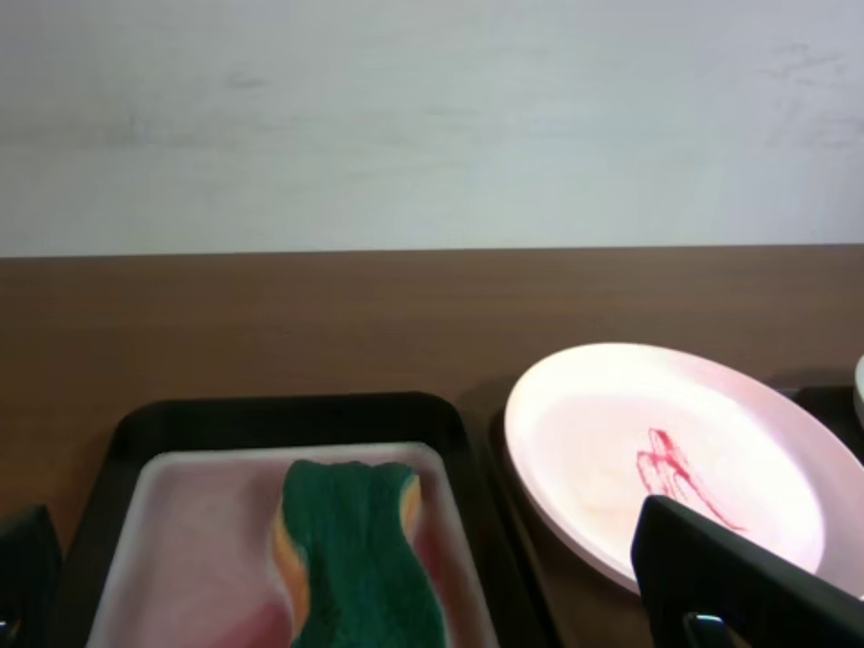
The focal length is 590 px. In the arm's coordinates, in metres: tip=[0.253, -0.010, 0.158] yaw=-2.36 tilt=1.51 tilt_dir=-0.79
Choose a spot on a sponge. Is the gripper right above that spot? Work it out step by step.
Sponge: at (355, 578)
Spot straight below the gripper: below the image
Gap right in the image ≈ 0.005 m
Gap up in the image ≈ 0.091 m
Image right, in the arm's axes = (cos(yaw), sin(yaw)) = (cos(-2.36), sin(-2.36)) = (-0.710, -0.704)
Image up, in the arm's axes = (-sin(yaw), cos(yaw)) = (0.704, -0.710)
Move = gap right × image right + gap up × image up = 0.005 × (-0.710, -0.704) + 0.091 × (0.704, -0.710) = (0.061, -0.068) m
Goal = tip + move = (0.253, -0.010) + (0.061, -0.068) = (0.314, -0.078) m
Distance to move = √(0.061² + (-0.068)²) = 0.091 m
Lined up (within 0.02 m)? 0.091 ≥ 0.02, so no
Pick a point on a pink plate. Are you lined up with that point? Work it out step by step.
Pink plate: at (639, 422)
Spot straight below the gripper: below the image
Gap right in the image ≈ 0.182 m
Gap up in the image ≈ 0.217 m
Image right, in the arm's axes = (cos(yaw), sin(yaw)) = (cos(-2.36), sin(-2.36)) = (-0.710, -0.704)
Image up, in the arm's axes = (-sin(yaw), cos(yaw)) = (0.704, -0.710)
Move = gap right × image right + gap up × image up = 0.182 × (-0.710, -0.704) + 0.217 × (0.704, -0.710) = (0.024, -0.282) m
Goal = tip + move = (0.253, -0.010) + (0.024, -0.282) = (0.277, -0.292) m
Distance to move = √(0.024² + (-0.282)²) = 0.283 m
Lined up (within 0.02 m)? 0.283 ≥ 0.02, so no
